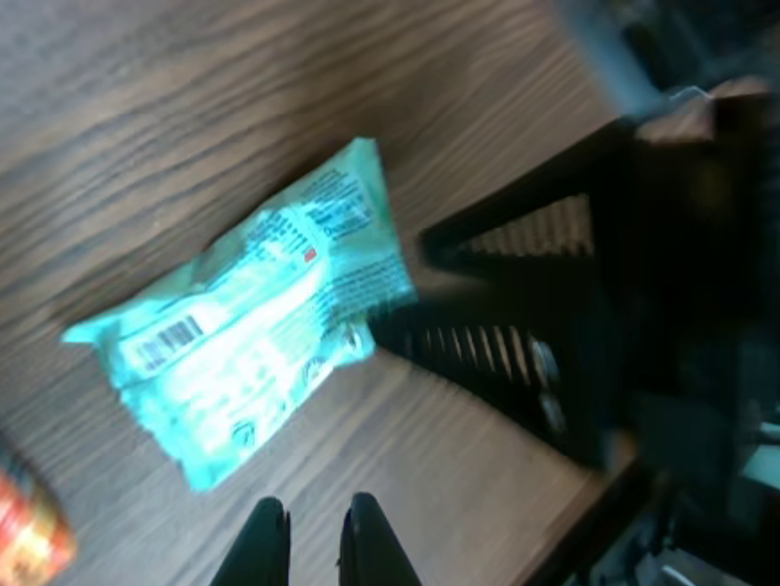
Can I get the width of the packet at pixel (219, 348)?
Looks like 6.7 centimetres.
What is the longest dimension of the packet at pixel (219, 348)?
Looks like 11.3 centimetres.
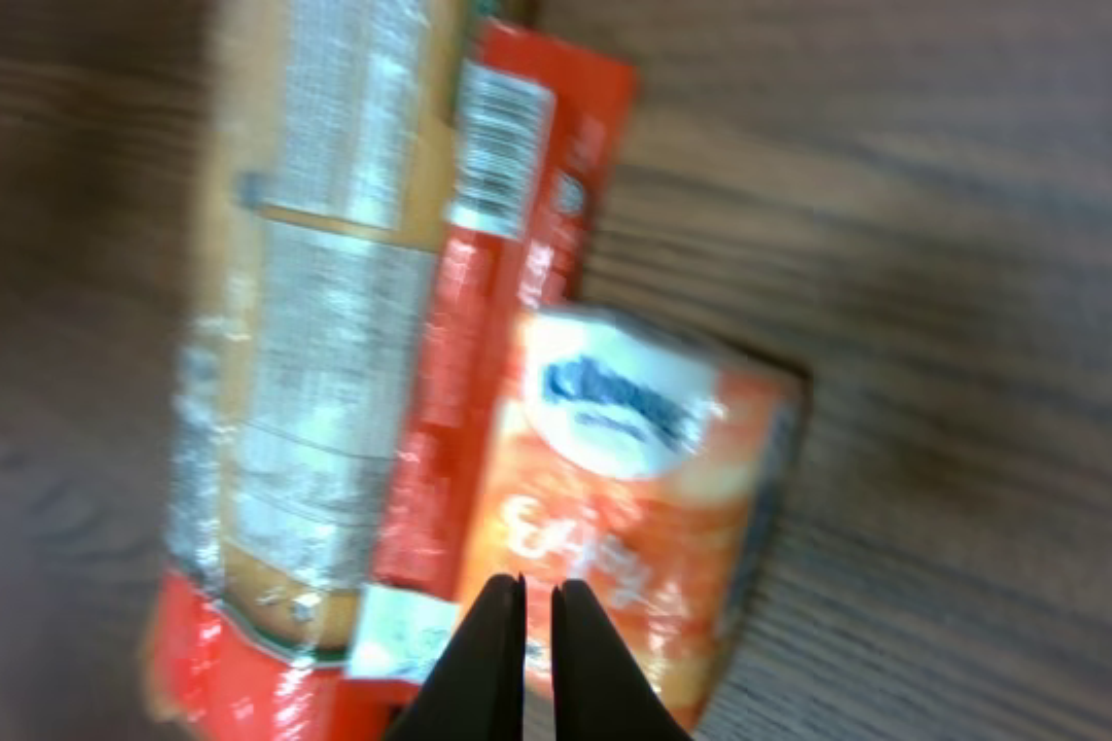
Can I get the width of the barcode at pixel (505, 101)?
Looks like 1.6 centimetres.
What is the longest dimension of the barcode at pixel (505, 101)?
Looks like 3.2 centimetres.
